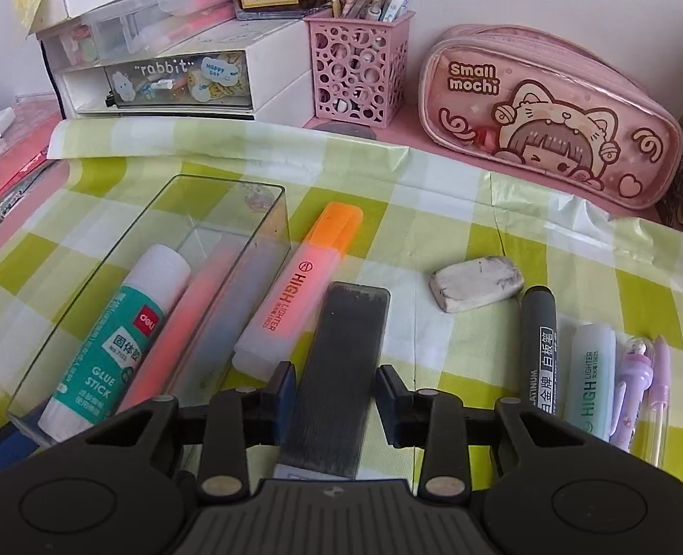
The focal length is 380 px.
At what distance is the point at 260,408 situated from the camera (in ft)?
0.30

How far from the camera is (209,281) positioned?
18.6 cm

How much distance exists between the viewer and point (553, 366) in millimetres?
149

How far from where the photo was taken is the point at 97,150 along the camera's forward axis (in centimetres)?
24.4

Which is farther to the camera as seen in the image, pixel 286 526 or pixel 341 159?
pixel 341 159

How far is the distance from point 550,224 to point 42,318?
1.116 ft

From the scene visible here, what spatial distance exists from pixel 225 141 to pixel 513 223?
0.669 ft

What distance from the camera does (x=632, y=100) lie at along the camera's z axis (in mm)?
188

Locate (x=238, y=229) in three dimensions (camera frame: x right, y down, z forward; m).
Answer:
(-0.063, -0.030, 0.229)

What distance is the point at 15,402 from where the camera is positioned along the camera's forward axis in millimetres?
147

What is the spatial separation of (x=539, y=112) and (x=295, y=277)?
20.5 centimetres

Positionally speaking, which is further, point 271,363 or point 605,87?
point 605,87

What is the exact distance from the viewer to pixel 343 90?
0.973ft

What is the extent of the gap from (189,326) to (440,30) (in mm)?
313

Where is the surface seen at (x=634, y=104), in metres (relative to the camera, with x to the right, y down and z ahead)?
(0.210, -0.124, 0.189)

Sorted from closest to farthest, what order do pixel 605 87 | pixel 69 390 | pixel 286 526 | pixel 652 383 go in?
pixel 286 526 → pixel 69 390 → pixel 652 383 → pixel 605 87

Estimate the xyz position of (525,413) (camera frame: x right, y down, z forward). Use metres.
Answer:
(0.042, 0.031, 0.076)

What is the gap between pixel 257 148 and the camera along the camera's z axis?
253mm

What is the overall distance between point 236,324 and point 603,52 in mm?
362

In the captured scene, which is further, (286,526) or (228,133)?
(228,133)

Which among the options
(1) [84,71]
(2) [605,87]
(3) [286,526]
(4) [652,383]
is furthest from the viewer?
(1) [84,71]

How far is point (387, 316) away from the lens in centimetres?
18.9

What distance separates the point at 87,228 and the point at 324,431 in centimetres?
23.5
